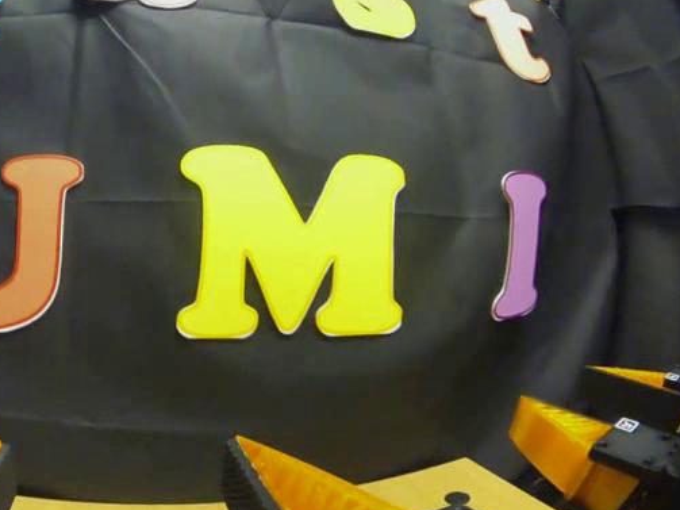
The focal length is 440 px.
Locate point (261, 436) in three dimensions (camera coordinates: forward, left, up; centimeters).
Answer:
(64.5, 10.3, -33.1)

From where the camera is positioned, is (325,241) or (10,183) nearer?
(10,183)

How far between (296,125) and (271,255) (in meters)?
0.244

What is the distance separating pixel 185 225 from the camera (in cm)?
60.1

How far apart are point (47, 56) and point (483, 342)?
976 millimetres

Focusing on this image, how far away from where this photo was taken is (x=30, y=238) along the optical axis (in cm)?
49.3

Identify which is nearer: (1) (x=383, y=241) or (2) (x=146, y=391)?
(2) (x=146, y=391)

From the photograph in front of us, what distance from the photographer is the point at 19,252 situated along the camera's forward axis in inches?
19.06

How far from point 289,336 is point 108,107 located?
493mm

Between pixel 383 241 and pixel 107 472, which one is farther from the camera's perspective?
pixel 383 241

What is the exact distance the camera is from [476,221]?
2.612 ft

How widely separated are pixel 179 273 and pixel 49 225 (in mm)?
210

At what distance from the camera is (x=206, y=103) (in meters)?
0.618

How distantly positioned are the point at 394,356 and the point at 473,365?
0.203 metres

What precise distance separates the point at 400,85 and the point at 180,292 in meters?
0.605

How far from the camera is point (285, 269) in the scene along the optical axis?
0.657 metres

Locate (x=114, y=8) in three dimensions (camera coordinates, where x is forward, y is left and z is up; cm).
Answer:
(54.6, 31.5, 47.9)

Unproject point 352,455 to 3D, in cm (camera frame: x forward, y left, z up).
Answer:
(72.1, -5.8, -39.7)

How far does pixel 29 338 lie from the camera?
48.4 cm

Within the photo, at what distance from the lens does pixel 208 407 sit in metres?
0.605

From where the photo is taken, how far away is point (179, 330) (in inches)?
22.95
